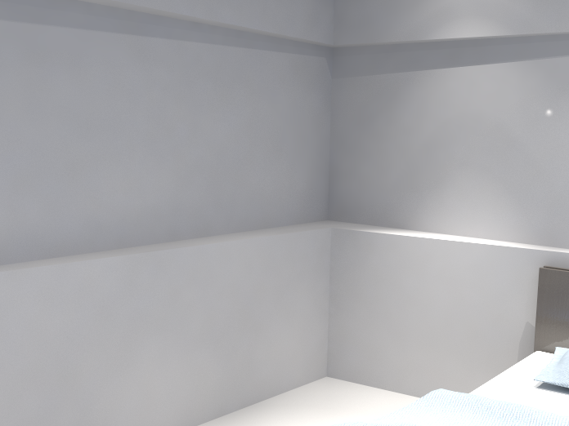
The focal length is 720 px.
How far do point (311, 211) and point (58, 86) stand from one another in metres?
1.93

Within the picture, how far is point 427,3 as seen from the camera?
3992mm

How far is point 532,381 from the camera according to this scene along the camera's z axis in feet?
10.2

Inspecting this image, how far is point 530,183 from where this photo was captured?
3.80m

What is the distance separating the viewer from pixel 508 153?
3.87 metres

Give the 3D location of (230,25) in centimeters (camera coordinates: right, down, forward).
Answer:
(-28, -97, 369)

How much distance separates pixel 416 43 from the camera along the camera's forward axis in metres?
4.16

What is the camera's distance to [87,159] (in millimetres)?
3187

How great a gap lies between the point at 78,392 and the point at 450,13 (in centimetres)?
269

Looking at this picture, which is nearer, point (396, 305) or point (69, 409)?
point (69, 409)

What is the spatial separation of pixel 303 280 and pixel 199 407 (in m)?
0.94

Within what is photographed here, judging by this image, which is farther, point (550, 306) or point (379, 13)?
point (379, 13)

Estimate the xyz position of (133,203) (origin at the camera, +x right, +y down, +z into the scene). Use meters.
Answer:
(-0.71, -0.05, 3.41)

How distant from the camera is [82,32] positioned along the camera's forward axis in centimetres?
310

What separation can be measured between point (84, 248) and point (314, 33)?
189cm

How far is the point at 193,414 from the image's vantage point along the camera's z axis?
3618 mm

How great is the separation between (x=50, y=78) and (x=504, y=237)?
8.05 ft

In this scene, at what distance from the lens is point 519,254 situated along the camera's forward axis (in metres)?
3.72

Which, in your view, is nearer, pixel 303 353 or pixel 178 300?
pixel 178 300

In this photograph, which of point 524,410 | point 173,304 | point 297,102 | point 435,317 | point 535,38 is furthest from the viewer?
point 297,102

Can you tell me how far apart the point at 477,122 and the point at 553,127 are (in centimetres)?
42

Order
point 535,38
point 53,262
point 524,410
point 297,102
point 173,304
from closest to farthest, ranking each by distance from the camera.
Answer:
point 524,410 → point 53,262 → point 173,304 → point 535,38 → point 297,102

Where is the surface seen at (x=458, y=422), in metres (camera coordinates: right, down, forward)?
(0.61, 0.73, 2.57)
